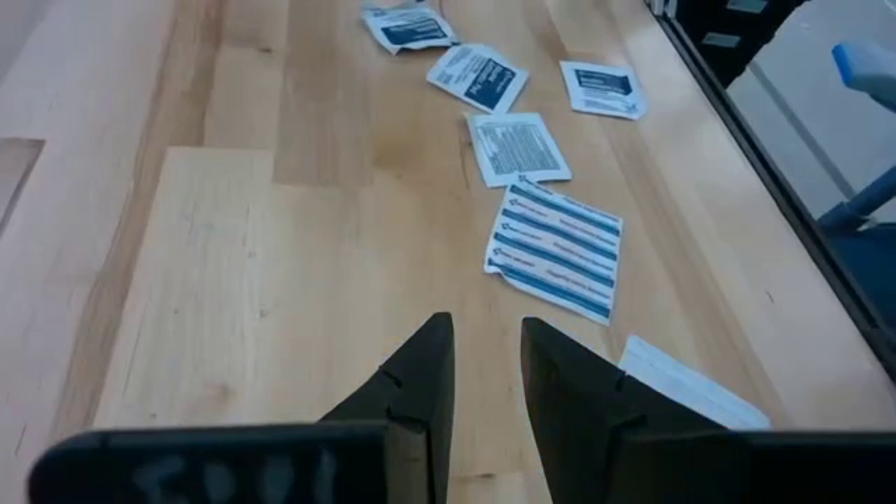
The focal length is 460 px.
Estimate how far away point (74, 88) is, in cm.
19.9
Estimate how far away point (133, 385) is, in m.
0.141
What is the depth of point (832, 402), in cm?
19.3
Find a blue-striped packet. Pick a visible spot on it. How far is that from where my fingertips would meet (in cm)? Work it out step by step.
Where the fingertips would meet: pixel (494, 334), depth ≈ 11.0 cm
Blue-striped packet: pixel (555, 238), depth ≈ 21.1 cm
Ahead = object depth - fingertip depth = 21.1 - 11.0 = 10.1 cm
Right of the fingertips ≈ 3.8 cm
Down from the fingertips ≈ -2.7 cm
Straight-line distance = √(ahead² + right² + down²) = √(10.1² + 3.8² + (-2.7)²) = 11.1 cm
